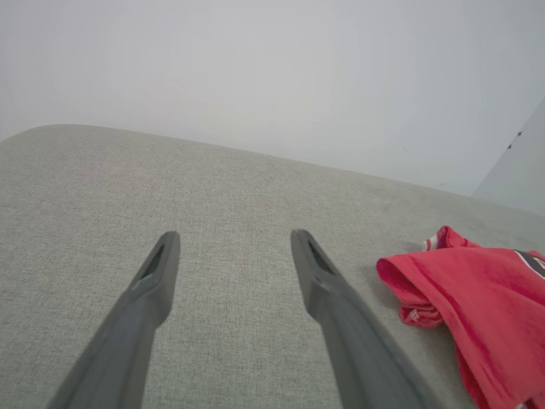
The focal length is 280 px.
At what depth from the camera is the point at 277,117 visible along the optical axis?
610 millimetres

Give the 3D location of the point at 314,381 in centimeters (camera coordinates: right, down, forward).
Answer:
(2.8, 12.0, 19.6)

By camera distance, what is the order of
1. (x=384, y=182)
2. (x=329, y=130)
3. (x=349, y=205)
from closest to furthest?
1. (x=349, y=205)
2. (x=384, y=182)
3. (x=329, y=130)

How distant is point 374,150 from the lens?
27.45 inches

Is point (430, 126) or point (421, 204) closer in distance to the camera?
point (421, 204)

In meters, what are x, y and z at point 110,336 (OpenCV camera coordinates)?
(-0.037, 0.031, 0.061)

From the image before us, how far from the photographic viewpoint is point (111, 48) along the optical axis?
47.9 centimetres

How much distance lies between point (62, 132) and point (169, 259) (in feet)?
1.46

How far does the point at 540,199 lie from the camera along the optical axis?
0.98m

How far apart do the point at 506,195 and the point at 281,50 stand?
86.1 centimetres

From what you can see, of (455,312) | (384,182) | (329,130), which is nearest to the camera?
(455,312)

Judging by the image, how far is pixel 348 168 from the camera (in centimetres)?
71.4

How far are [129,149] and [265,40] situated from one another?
0.34 m

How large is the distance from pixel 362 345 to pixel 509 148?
1024 mm

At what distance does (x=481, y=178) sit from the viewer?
79.3cm

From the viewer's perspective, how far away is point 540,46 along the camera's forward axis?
2.062ft

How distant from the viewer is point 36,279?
0.19 metres

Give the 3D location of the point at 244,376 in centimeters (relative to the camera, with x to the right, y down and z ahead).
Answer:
(-1.9, 11.3, 18.4)

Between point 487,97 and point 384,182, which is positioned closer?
point 384,182

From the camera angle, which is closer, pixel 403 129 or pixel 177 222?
pixel 177 222

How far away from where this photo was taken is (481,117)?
0.70m

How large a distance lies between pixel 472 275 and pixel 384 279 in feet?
0.23

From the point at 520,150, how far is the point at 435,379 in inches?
35.76
